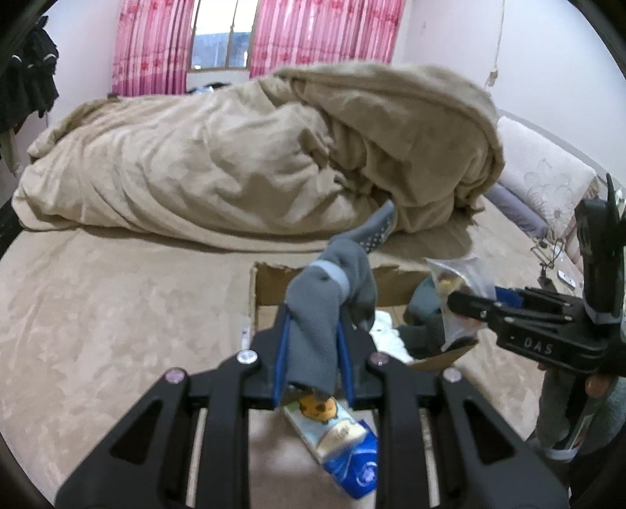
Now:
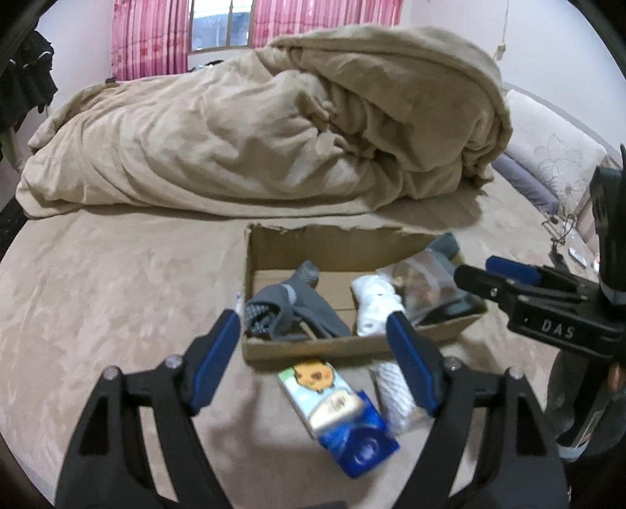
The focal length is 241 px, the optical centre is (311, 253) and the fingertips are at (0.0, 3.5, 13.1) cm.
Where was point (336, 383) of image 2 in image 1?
[339, 414]
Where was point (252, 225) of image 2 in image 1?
[257, 264]
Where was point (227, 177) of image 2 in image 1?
[229, 211]
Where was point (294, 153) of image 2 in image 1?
[296, 190]
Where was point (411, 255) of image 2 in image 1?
[407, 290]
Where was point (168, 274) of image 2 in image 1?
[170, 305]
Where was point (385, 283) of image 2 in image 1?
[383, 319]
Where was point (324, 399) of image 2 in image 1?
[329, 429]
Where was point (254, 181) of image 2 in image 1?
[255, 216]
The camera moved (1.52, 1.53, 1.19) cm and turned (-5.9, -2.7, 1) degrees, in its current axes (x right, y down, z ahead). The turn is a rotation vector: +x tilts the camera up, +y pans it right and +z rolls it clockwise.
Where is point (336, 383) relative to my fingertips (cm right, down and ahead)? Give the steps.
Same point in image 1: (339, 414)
Lens distortion: too large to triangulate
Depth ≈ 17.4 cm
Right of the camera ≈ 2.0 cm
Down from the camera ≈ 10.6 cm
Offset = (right, down, depth) - fingertips = (2.0, 10.6, 17.4) - (0.0, 3.5, 13.1) = (2.0, 7.1, 4.3) cm
Between the fingers? no
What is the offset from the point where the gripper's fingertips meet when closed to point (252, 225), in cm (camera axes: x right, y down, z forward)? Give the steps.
Same point in image 1: (257, 264)
Lens distortion: small
Corrected for the turn = (257, 264) rotated by (5.9, 2.7, -1) degrees = (269, 240)
Disparity in x = 269 - 252 = 17 px
Pixels from centre = 269 - 311 = -42 px
Depth = (focal length * move right - pixels from centre * move ahead) / disparity = (241 * 1.52 - (-42) * 1.19) / 17 = (366.32 - (-49.98)) / 17 = 416.3 / 17 = 24.5 cm
Right of the camera ≈ -6.2 cm
Down from the camera ≈ -2.9 cm
Offset = (right, down, depth) - fingertips = (-6.2, -2.9, 24.5) - (0.0, 3.5, 13.1) = (-6.2, -6.4, 11.4) cm
Between the fingers? no
